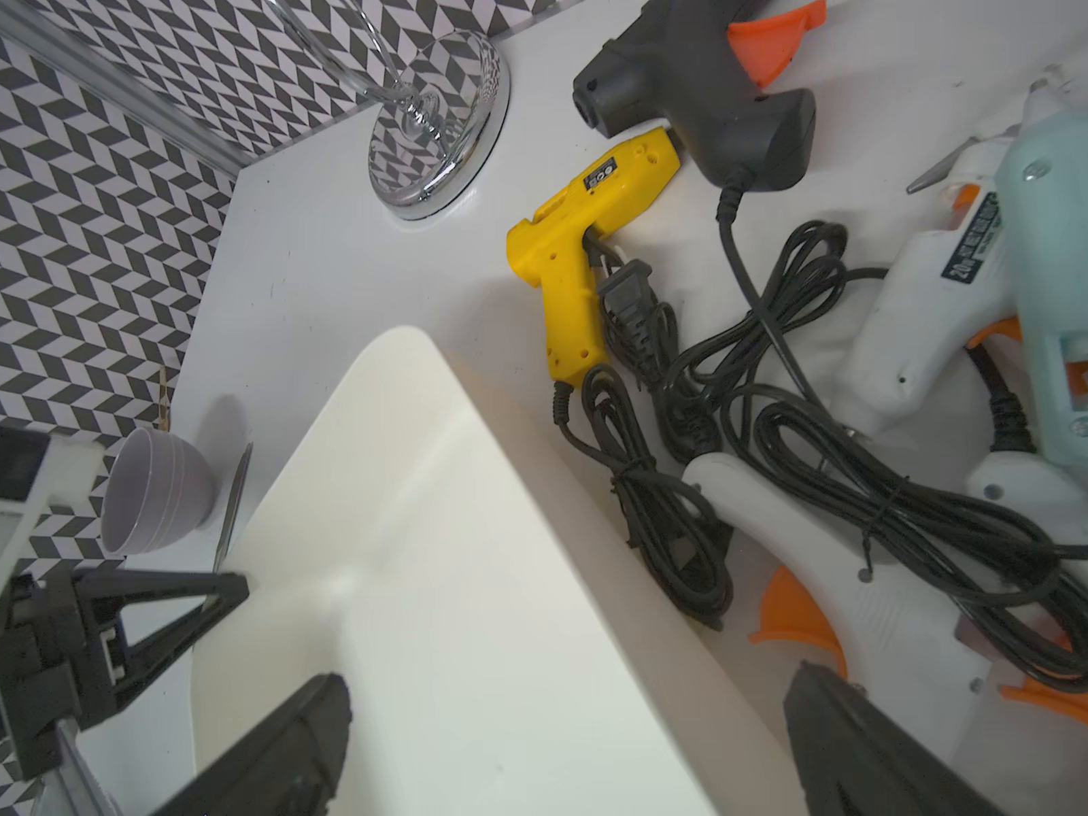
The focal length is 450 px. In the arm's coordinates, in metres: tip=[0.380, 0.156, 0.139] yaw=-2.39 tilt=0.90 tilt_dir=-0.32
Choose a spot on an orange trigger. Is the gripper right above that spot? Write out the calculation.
Orange trigger: pixel (802, 615)
Spot straight below the gripper: (689, 629)
Offset right in the picture ≈ 0.043 m
Offset up in the picture ≈ 0.008 m
Picture right, in the arm's axes = (cos(yaw), sin(yaw)) = (cos(-2.39), sin(-2.39)) = (-0.731, -0.683)
Picture up, in the arm's axes = (-sin(yaw), cos(yaw)) = (0.683, -0.731)
Move = offset right × picture right + offset up × picture up = 0.043 × (-0.731, -0.683) + 0.008 × (0.683, -0.731) = (-0.026, -0.035) m
Target = tip + move = (0.380, 0.156) + (-0.026, -0.035) = (0.354, 0.121) m
Distance to move = √((-0.026)² + (-0.035)²) = 0.044 m
Lined up (within 0.02 m)? 0.044 ≥ 0.02, so no
